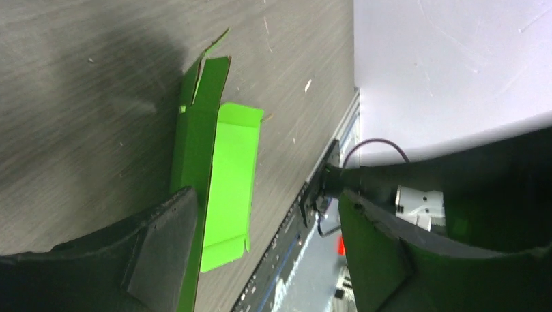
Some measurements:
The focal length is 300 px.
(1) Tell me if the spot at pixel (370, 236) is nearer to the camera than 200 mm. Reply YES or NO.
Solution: YES
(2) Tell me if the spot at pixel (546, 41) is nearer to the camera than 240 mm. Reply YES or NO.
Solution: NO
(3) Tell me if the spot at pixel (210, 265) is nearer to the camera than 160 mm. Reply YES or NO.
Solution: NO
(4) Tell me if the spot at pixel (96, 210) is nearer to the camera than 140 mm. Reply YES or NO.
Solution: NO
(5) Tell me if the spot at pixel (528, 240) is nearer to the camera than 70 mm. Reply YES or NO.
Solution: NO
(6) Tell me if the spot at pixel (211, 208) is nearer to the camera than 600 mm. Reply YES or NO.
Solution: YES
